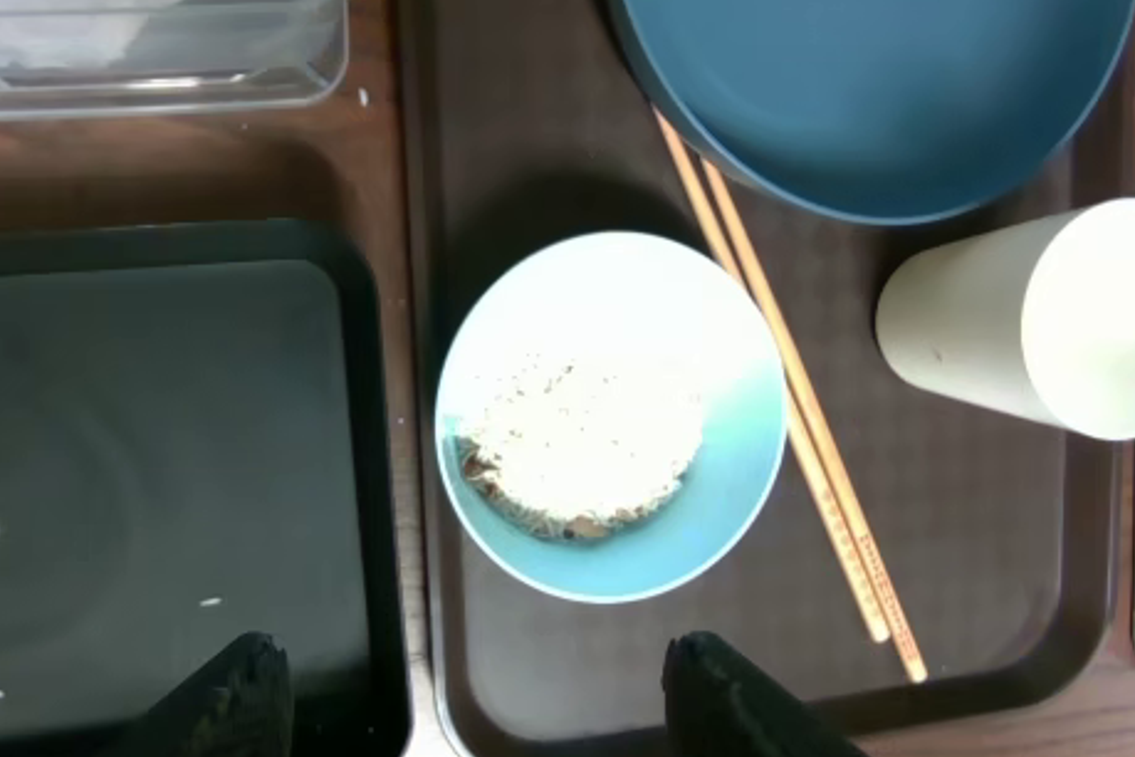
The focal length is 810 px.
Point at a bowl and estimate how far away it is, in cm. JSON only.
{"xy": [609, 293], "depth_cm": 28.0}
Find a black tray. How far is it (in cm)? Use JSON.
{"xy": [100, 389], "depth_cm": 27.0}
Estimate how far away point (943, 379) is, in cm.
29.6
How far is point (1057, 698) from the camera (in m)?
0.345
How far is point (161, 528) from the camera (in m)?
0.278
